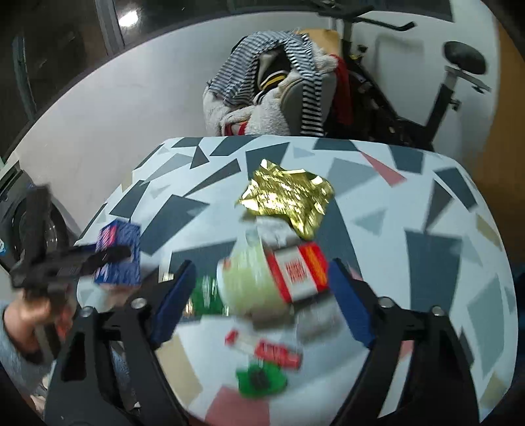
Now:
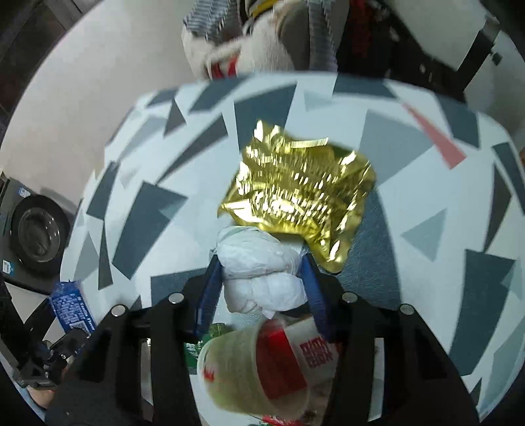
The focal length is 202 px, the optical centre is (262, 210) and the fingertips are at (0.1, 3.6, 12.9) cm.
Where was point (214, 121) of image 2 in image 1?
[230, 162]
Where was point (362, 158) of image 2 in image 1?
[325, 180]
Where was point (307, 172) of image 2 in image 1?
[291, 186]
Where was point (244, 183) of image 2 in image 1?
[253, 190]
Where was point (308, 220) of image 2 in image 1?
[291, 211]
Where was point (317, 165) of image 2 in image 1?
[297, 183]
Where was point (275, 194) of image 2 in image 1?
[272, 197]
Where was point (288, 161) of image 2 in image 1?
[280, 180]
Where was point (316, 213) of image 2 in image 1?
[296, 207]
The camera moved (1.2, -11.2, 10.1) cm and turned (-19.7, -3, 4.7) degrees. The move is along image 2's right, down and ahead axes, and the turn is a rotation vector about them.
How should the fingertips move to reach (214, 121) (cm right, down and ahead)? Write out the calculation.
Same point in image 1: (230, 162)
Lens distortion: too large to triangulate
Depth ≈ 30.0 cm
Right of the camera ≈ -7.9 cm
Down from the camera ≈ -14.5 cm
Offset = (right, down, depth) − fingertips = (-7.9, -14.5, 30.0) − (0.1, 3.6, 12.9) = (-8.0, -18.1, 17.1) cm
Between the fingers? no
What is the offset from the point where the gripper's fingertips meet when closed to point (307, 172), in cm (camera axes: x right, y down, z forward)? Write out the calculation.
Same point in image 1: (291, 186)
Lens distortion: small
Without the rotation = (291, 186) rotated by (19.7, 3, -4.7) degrees = (300, 106)
Shift in y = 106 − 172 = -66 px
Pixels from centre = 106 − 210 = -104 px
Depth = (focal length × move down − pixels from centre × move ahead) / shift = (202 × (-11.2) − (-104) × 10.1) / (-66) = (-2262.4 − (-1050.4)) / (-66) = -1212 / (-66) = 18.4 cm
Right of the camera = (x − centre x) × depth / focal length = (307 − 262) × 18.4 / 202 = 4.1 cm
Down from the camera = (y − centre y) × depth / focal length = (172 − 210) × 18.4 / 202 = -3.5 cm
Offset = (right, down, depth) − fingertips = (4.1, -3.5, 18.4) − (0.1, 3.6, 12.9) = (4.0, -7.1, 5.5) cm
Between the fingers? no
